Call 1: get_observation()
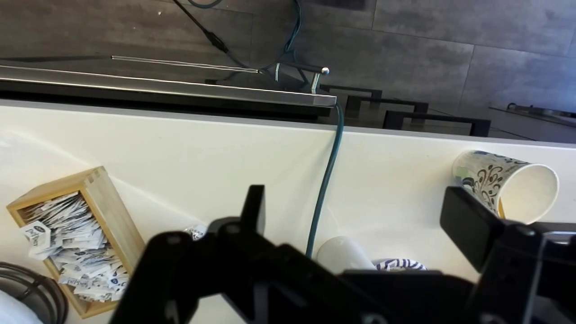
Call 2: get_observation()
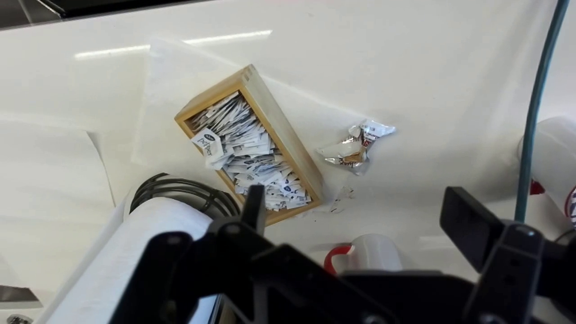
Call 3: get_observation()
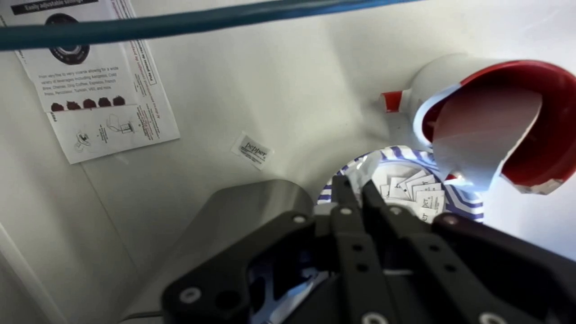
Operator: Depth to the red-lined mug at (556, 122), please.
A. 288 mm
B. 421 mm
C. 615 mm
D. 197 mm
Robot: D.
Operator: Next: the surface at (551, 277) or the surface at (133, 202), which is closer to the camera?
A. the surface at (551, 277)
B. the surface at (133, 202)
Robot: A.
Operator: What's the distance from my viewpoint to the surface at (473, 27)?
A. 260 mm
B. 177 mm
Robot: A.
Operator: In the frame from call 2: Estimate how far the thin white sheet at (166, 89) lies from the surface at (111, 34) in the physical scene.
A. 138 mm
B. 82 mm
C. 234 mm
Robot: B.
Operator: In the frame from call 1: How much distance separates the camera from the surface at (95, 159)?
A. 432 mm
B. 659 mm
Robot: A.
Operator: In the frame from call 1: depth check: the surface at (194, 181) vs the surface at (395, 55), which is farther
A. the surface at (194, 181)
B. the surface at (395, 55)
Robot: B.
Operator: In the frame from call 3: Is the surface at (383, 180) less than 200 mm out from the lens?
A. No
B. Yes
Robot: A.
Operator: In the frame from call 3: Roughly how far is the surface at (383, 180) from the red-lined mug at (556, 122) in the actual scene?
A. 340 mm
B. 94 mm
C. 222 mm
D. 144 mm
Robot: D.
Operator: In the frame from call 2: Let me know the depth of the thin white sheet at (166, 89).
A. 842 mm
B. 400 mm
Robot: B.
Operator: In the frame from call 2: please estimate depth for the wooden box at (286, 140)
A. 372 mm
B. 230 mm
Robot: A.
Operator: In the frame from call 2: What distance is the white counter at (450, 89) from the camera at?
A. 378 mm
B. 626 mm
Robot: A.
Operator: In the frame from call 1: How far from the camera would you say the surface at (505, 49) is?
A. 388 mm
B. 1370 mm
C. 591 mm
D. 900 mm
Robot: B.
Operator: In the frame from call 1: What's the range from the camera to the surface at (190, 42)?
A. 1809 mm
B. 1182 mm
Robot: B.
